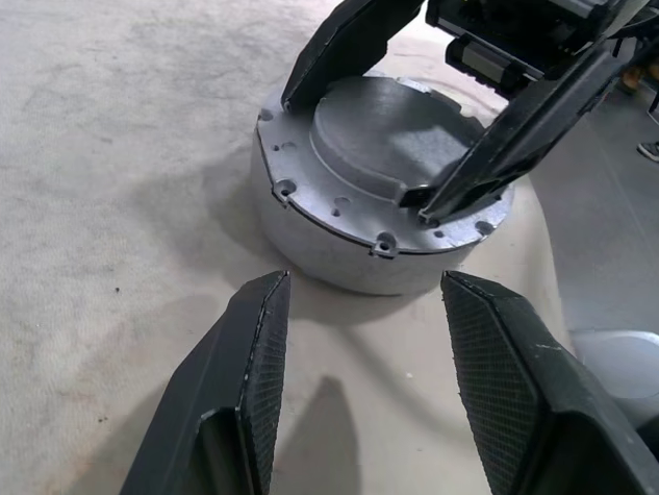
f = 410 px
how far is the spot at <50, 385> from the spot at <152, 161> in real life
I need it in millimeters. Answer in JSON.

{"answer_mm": 92}

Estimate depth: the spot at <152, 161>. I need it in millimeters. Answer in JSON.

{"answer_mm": 162}

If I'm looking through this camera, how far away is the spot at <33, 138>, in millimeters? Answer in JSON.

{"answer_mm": 155}

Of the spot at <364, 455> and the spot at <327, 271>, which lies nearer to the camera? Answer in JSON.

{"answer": "spot at <364, 455>"}

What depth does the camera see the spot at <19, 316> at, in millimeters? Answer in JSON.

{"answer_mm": 111}

